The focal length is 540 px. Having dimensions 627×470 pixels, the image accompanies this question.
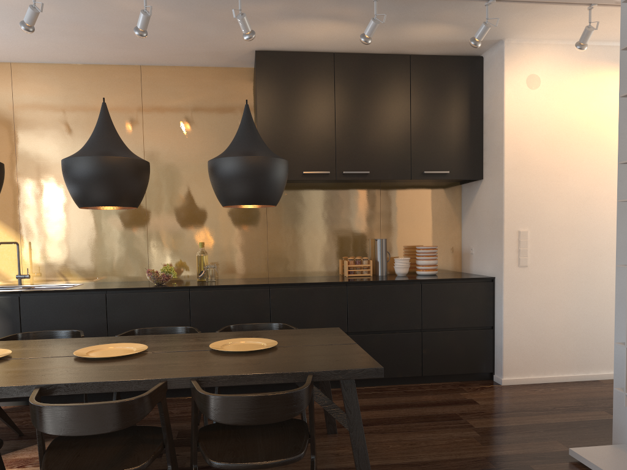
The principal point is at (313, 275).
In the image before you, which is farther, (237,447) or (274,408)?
(237,447)

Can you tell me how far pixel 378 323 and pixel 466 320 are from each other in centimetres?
76

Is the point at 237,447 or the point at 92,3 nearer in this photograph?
the point at 237,447

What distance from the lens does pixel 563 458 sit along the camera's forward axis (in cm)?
300

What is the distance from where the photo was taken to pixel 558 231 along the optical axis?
4.46 m

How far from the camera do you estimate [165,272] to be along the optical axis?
14.4ft

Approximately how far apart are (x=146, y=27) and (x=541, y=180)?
3.17 m

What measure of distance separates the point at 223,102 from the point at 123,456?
355 centimetres

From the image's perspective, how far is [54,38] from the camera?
409 centimetres

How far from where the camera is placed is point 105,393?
13.9 feet

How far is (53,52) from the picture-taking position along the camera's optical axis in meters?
4.40

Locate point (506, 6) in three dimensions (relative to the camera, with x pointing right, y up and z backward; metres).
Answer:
(1.31, 1.83, -3.67)

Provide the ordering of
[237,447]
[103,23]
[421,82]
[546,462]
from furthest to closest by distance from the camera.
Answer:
1. [421,82]
2. [103,23]
3. [546,462]
4. [237,447]

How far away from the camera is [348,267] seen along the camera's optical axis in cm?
511

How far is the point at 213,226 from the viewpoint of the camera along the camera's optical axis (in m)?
4.92

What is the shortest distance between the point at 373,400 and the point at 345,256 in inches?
59.2

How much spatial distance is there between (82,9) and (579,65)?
378 cm

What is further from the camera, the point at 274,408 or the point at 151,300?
the point at 151,300

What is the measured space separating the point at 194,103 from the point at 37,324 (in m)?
2.29

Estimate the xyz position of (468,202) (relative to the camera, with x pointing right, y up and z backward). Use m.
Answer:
(1.45, 0.69, -5.05)

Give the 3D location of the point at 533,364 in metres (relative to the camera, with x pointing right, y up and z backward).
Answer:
(1.83, -0.74, -4.51)

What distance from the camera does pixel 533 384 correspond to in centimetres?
448

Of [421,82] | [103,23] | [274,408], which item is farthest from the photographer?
[421,82]
